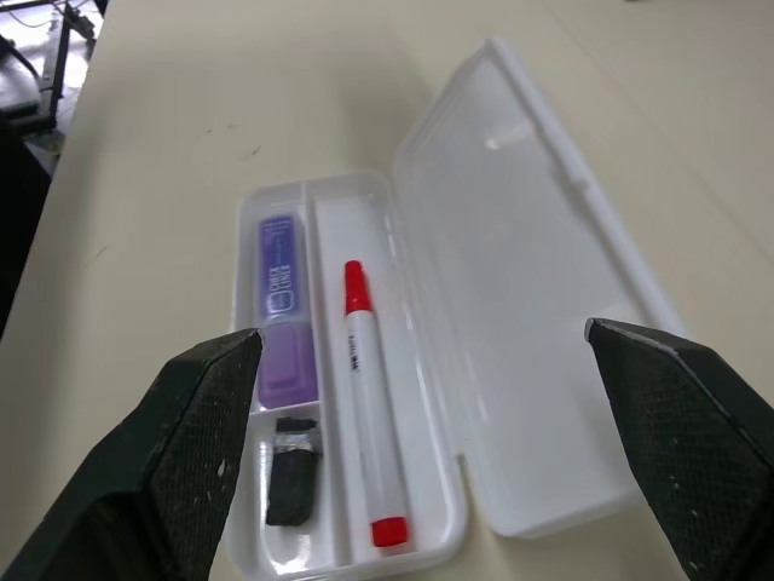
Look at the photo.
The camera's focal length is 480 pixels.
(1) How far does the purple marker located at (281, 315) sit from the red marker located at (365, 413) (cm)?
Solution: roughly 6.1 centimeters
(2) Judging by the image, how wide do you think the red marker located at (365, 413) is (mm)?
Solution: roughly 14 millimeters
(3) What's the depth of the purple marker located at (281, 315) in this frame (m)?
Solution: roughly 0.222 meters
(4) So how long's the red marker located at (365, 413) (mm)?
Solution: roughly 129 millimeters
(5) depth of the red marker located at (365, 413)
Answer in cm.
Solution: roughly 20.0 centimeters
